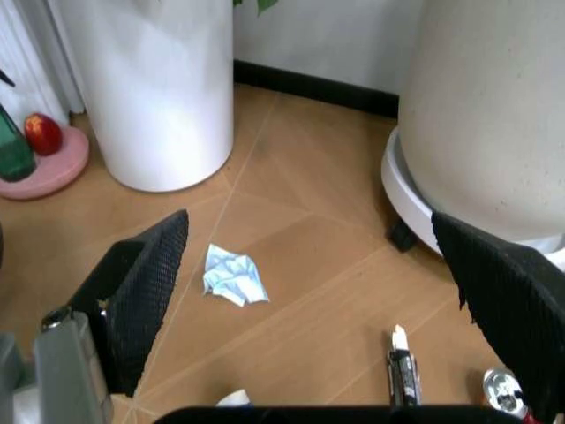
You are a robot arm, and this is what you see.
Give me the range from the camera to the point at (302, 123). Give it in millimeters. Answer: 906
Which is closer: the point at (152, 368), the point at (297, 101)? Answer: point at (152, 368)
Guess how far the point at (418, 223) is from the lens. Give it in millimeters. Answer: 560
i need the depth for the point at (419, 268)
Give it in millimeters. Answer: 599
